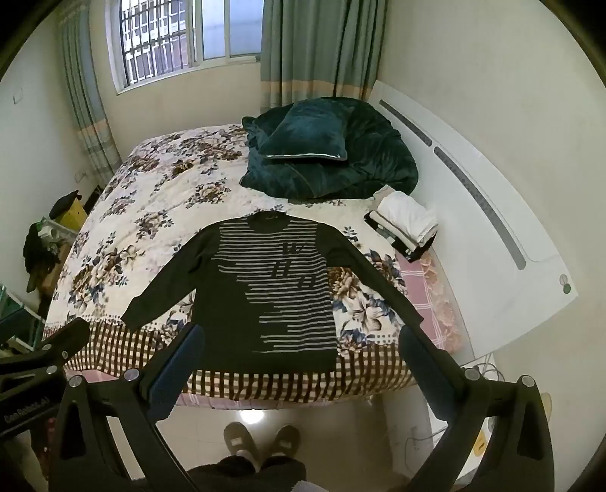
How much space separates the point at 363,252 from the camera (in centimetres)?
84.4

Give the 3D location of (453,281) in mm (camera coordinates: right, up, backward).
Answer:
(595, -104, -772)

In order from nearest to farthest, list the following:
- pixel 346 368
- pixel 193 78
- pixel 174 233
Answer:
pixel 346 368 → pixel 174 233 → pixel 193 78

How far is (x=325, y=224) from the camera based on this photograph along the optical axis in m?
0.910

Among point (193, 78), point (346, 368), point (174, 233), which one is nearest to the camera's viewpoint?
point (346, 368)

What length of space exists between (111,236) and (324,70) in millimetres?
1667

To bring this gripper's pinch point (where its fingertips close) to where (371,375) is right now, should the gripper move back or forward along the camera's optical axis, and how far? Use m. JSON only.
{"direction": "forward", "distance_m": 0.445}

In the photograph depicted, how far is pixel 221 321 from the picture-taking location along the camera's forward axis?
2.093ft

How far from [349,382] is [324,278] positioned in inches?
13.46

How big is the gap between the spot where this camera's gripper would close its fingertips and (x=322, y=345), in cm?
53.8

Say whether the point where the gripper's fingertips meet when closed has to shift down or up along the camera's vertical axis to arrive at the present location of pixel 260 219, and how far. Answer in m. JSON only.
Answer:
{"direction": "up", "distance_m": 0.179}

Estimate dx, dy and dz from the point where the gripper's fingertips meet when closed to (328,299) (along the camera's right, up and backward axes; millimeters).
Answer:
(79, -100, -585)

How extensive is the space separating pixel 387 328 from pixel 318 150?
0.694 meters

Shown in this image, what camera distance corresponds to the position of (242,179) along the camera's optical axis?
1031 millimetres

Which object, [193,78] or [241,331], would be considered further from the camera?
[193,78]

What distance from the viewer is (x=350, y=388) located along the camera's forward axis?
1.842ft

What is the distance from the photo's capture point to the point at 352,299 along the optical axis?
716mm

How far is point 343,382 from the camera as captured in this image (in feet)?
1.844

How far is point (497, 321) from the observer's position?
0.545 meters

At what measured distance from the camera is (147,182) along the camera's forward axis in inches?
40.27

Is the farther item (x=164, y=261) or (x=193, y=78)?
(x=193, y=78)

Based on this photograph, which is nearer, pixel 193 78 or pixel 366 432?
pixel 366 432

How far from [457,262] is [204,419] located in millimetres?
1258

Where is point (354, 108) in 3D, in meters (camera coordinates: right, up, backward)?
(0.309, 0.875, -1.156)

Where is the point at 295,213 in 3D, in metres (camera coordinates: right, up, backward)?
(-0.028, 0.170, -0.937)

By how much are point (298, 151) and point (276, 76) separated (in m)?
0.933

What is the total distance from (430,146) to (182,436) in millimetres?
1762
